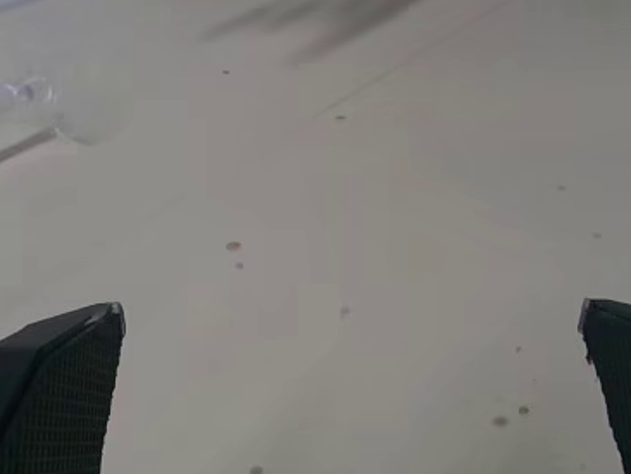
**Question:** What's the distance to the point at 24,311 from the camera position (millimeters)?
**Answer:** 241 mm

**Question:** Does the point at 23,150 fall at a range of less than 630 mm from the camera? (Y/N)
**Answer:** Y

**Question:** Between the point at 318,461 and the point at 238,195, which is nearer the lens?
**Answer:** The point at 318,461

